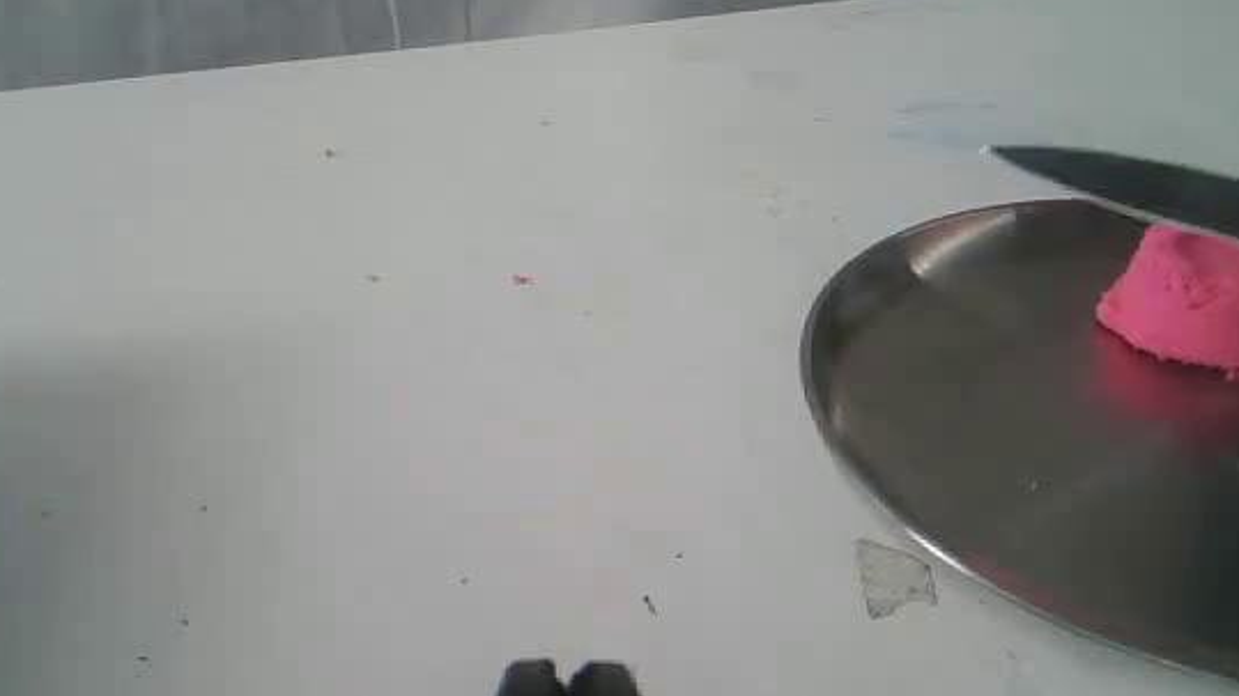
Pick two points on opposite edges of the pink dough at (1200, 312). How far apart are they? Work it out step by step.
True size ≈ 4.3 cm
Opposite edges: (1189, 361), (1218, 238)
Apparent size = √((1218 - 1189)² + (361 - 238)²) = 126 px
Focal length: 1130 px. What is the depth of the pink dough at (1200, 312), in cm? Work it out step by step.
Depth = focal length × true size / apparent size = 1130 × 4.3 / 126 = 38.6 cm
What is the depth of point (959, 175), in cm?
54.5
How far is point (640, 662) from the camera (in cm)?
30.1
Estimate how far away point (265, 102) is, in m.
0.651
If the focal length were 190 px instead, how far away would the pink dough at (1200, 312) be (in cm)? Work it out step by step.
Depth = focal length × true size / apparent size = 190 × 4.3 / 126 = 6.5 cm
